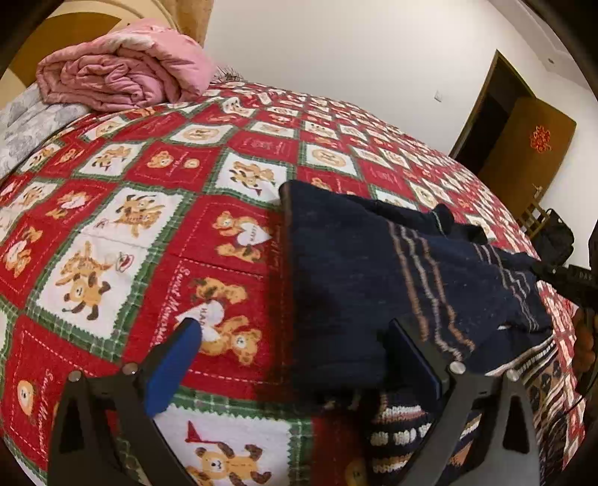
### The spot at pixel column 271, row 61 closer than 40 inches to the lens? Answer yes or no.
No.

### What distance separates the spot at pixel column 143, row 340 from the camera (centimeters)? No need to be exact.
About 10 centimeters.

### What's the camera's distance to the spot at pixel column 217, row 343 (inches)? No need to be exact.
About 5 inches from the camera.

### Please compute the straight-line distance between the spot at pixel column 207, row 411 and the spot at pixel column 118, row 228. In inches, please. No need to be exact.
The distance is about 6 inches.

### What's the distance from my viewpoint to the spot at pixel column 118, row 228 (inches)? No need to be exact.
It's 6 inches away.

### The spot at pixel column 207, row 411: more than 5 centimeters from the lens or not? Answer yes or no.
Yes.

